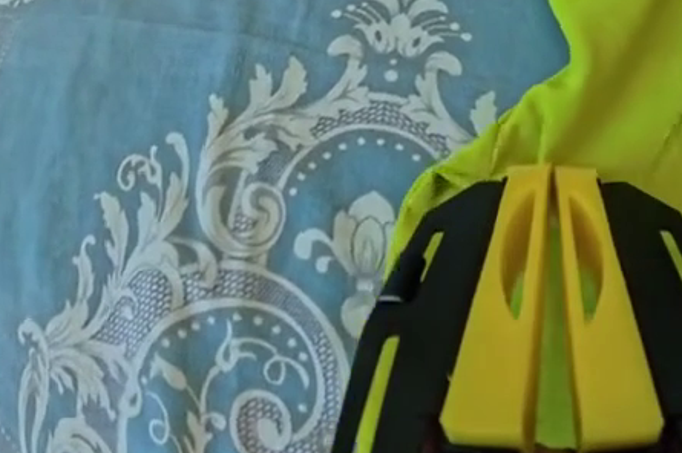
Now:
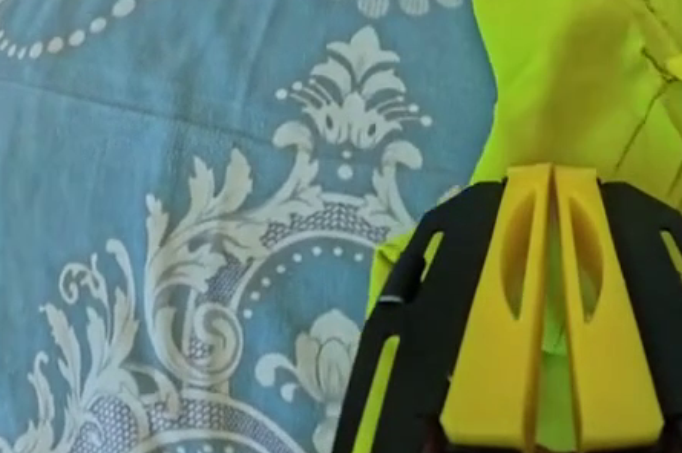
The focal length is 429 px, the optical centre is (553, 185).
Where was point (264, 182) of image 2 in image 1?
[317, 84]
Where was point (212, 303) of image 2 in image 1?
[260, 183]
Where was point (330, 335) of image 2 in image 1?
[367, 214]
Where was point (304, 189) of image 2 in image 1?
[353, 89]
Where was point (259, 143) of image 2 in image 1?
[315, 52]
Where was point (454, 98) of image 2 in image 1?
[491, 19]
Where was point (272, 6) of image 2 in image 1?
out of view
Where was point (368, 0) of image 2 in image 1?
out of view
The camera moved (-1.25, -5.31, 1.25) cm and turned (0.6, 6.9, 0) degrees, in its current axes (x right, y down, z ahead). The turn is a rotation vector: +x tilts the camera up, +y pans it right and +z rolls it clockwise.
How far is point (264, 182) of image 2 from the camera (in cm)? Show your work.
Same point in image 1: (317, 84)
Lens distortion: too large to triangulate
Depth by eye ~ 18.6 cm
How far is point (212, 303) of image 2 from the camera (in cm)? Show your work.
Same point in image 1: (260, 183)
Lens distortion: too large to triangulate
Depth by eye ~ 15.5 cm
